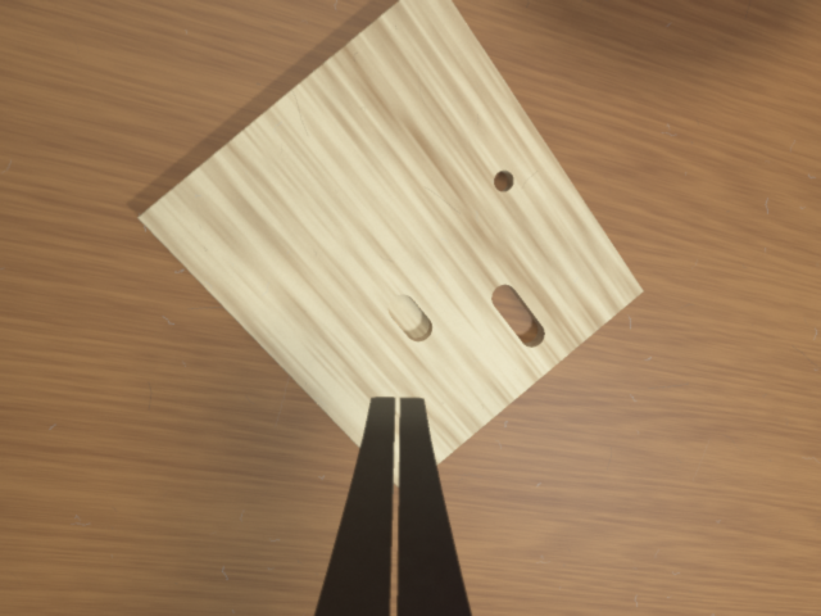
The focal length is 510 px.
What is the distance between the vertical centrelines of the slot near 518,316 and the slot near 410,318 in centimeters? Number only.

5

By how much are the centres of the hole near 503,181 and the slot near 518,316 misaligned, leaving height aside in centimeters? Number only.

6

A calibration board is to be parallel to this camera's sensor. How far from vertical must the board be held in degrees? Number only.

75

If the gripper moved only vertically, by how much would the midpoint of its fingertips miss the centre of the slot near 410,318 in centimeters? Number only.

3

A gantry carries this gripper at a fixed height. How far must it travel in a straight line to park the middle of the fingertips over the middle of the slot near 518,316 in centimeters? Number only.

8

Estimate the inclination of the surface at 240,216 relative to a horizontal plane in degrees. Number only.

0

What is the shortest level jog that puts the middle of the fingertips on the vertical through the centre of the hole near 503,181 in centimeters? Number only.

9

